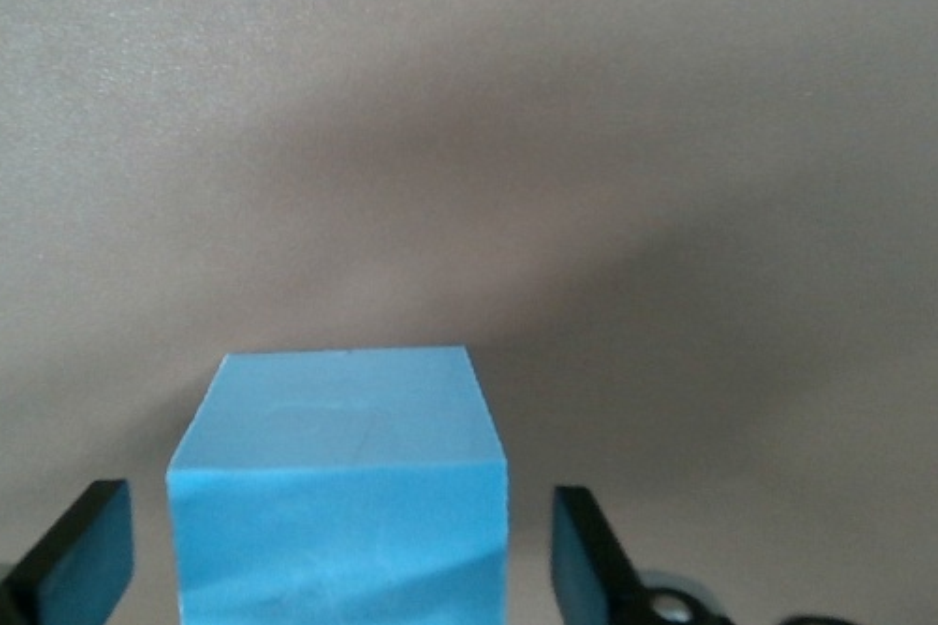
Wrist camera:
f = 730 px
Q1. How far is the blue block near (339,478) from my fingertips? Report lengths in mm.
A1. ~42 mm

